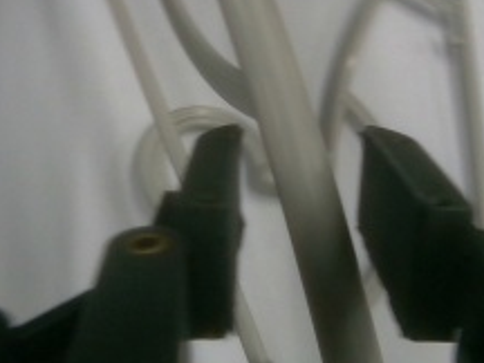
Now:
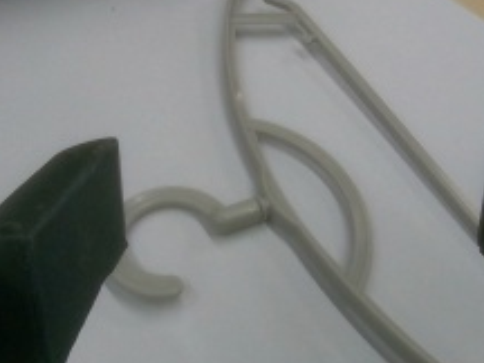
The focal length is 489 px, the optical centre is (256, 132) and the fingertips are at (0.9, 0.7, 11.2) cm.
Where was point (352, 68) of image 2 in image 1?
[477, 95]
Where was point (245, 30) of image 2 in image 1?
out of view
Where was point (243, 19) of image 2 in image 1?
out of view
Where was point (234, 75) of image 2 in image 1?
[359, 35]
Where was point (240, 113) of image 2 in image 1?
[343, 80]
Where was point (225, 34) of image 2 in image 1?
out of view
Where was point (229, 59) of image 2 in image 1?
[364, 15]
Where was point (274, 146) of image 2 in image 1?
[353, 131]
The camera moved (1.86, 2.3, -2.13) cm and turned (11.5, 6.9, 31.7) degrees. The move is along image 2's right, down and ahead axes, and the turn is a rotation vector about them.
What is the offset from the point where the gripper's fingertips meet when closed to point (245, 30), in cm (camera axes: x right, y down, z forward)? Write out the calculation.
In image 1: out of view, so can't triangulate
Depth ≈ 36.8 cm
Right of the camera = (x - centre x) · depth / focal length = (245 - 256) · 36.8 / 489 = -0.8 cm
Down from the camera = (y - centre y) · depth / focal length = (30 - 132) · 36.8 / 489 = -7.7 cm
Offset = (right, down, depth) - fingertips = (-0.8, -7.7, 36.8) - (0.9, 0.7, 11.2) = (-1.7, -8.4, 25.6) cm
Between the fingers? no
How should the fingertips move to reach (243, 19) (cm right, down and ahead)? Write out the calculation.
In image 1: out of view, so can't triangulate
Depth ≈ 36.2 cm
Right of the camera = (x - centre x) · depth / focal length = (243 - 256) · 36.2 / 489 = -1.0 cm
Down from the camera = (y - centre y) · depth / focal length = (19 - 132) · 36.2 / 489 = -8.4 cm
Offset = (right, down, depth) - fingertips = (-1.0, -8.4, 36.2) - (0.9, 0.7, 11.2) = (-1.9, -9.1, 25.0) cm
Between the fingers? no
